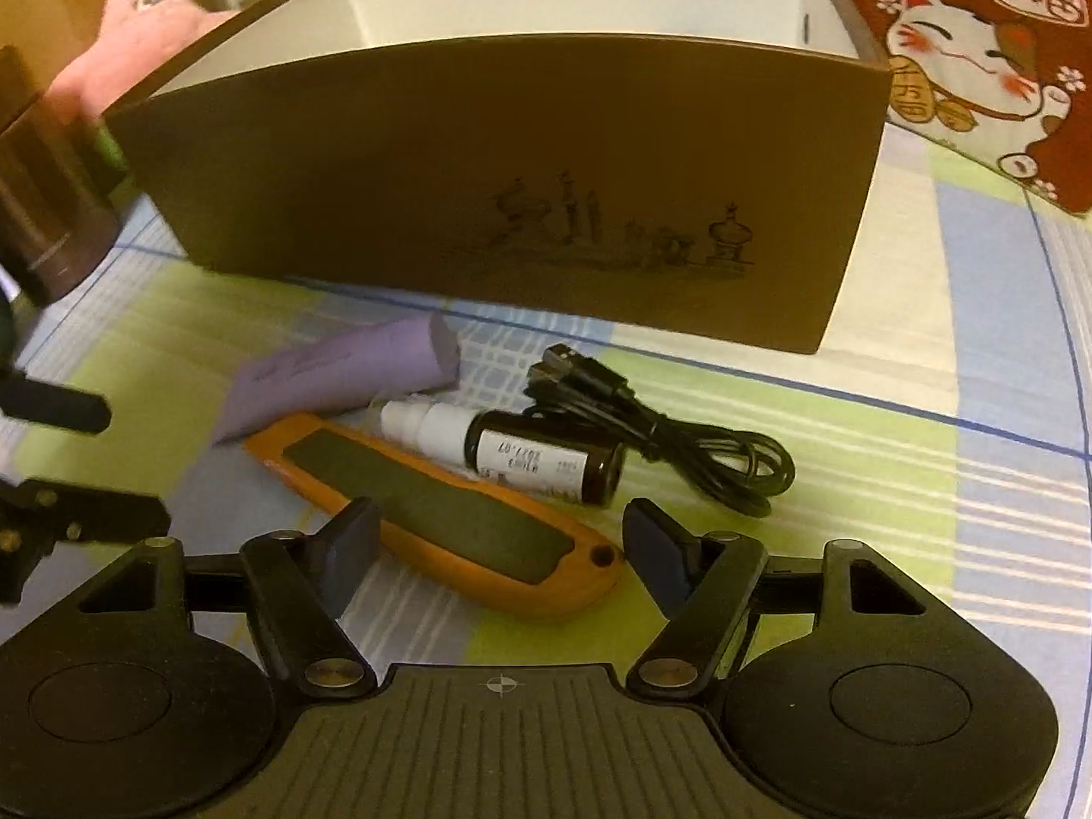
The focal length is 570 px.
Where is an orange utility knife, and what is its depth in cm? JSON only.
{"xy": [495, 544], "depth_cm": 16.1}
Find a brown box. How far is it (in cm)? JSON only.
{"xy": [635, 122], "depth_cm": 14.8}
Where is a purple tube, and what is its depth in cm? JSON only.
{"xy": [407, 356], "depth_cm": 20.8}
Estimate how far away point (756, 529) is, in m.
0.16
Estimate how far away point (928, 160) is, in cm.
25.8
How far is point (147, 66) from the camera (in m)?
0.34
